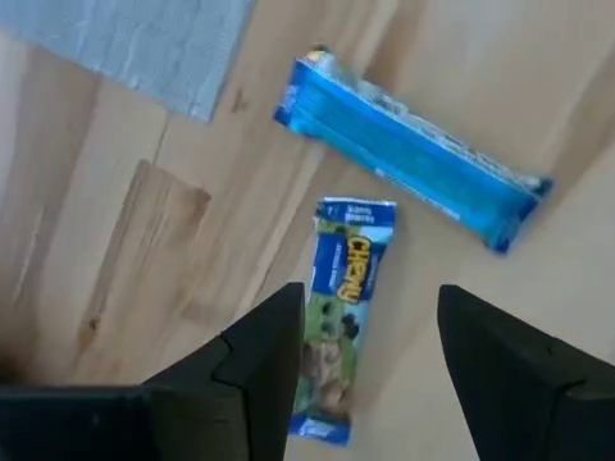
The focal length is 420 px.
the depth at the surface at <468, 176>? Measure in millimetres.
183

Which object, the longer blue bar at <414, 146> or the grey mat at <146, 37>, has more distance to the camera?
grey mat

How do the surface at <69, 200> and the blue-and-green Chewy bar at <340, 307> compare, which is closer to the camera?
blue-and-green Chewy bar at <340, 307>

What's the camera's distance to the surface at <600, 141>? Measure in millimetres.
183

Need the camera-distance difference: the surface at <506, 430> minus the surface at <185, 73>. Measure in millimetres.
-142

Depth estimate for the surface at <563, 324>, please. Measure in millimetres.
206

